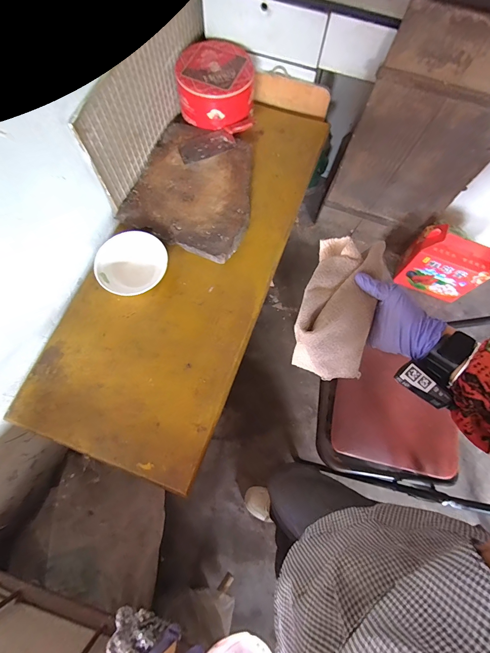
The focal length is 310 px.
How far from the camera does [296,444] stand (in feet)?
3.923

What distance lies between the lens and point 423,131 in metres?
1.009

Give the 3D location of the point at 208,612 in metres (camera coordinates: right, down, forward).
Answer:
(-0.112, 0.883, 0.948)

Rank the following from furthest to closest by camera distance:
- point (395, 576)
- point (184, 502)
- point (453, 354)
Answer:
point (184, 502), point (453, 354), point (395, 576)

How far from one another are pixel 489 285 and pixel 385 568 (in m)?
1.505

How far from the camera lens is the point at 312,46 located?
3.104ft

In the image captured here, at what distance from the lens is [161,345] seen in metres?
0.830

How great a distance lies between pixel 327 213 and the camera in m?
1.402

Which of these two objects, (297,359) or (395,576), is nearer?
(395,576)

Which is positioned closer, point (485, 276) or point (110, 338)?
point (110, 338)

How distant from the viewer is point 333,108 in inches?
49.77

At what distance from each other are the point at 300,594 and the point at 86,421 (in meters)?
0.615

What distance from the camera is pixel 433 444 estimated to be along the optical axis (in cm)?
82.1

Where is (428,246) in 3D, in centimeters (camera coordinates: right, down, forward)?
(71.2, -30.9, 119.2)

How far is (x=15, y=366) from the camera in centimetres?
77.1

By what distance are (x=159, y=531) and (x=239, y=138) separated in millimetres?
1310

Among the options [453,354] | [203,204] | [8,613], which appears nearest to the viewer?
[453,354]

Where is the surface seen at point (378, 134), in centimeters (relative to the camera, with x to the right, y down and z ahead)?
(45.2, -65.1, 104.1)

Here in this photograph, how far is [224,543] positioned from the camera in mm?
1072

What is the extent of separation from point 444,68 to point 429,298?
0.847 metres

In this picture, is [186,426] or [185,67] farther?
[185,67]

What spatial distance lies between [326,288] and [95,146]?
0.707 m

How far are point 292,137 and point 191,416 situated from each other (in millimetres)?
977
